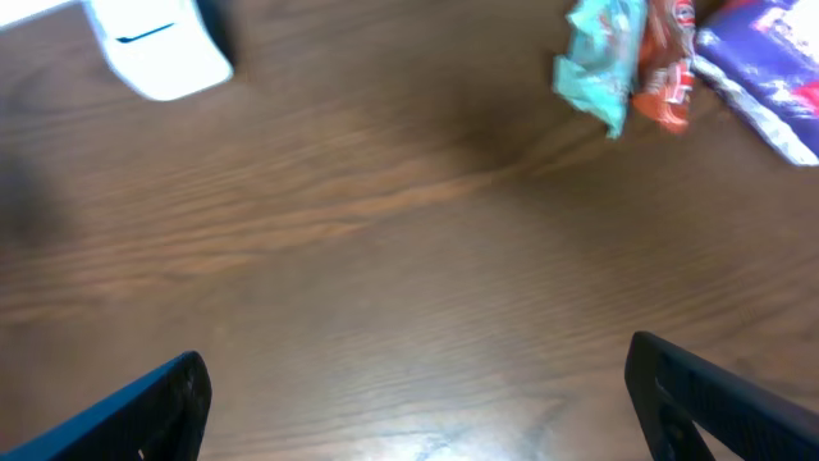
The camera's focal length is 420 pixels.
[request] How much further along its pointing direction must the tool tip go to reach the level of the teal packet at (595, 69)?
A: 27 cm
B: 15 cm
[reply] A
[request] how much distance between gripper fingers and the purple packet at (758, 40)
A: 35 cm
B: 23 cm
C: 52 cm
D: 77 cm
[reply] A
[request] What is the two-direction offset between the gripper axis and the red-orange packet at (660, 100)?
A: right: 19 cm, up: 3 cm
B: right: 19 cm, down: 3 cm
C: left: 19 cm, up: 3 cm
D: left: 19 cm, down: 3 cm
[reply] A
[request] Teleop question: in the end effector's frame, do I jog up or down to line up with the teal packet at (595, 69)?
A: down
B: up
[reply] B
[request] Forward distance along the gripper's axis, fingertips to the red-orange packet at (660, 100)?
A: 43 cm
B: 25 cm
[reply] B
